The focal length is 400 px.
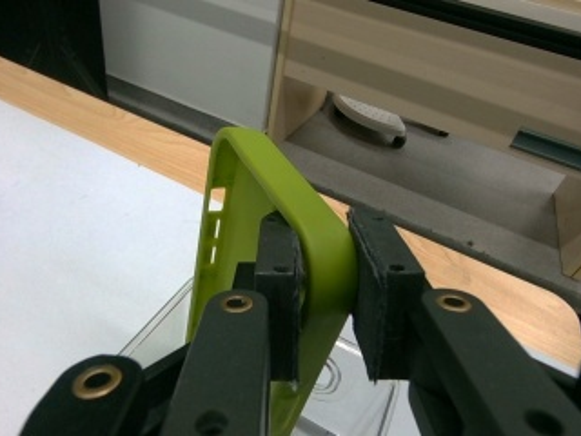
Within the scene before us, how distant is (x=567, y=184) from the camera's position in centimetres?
164.2

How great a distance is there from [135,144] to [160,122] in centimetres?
129.5

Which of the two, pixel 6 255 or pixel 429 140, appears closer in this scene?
pixel 6 255

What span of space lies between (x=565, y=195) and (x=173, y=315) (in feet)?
5.975

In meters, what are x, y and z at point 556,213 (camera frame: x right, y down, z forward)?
(1.089, -0.019, 1.612)

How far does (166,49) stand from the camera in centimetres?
151.9

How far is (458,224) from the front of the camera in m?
1.456

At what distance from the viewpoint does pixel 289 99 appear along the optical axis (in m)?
1.556

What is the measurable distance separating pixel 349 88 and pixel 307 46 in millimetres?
195

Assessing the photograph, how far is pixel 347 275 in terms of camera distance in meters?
0.091

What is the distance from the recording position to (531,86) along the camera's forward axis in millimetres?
1077

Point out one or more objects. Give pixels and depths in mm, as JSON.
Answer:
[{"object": "green case", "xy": [329, 260], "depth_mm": 90}]

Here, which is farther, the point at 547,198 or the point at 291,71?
the point at 547,198

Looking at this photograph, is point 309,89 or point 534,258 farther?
point 309,89

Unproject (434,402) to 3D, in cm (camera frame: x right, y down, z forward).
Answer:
(2.5, 3.2, 6.8)

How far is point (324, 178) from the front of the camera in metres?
1.539

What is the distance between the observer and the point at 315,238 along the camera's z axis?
91mm

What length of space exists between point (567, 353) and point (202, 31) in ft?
4.740
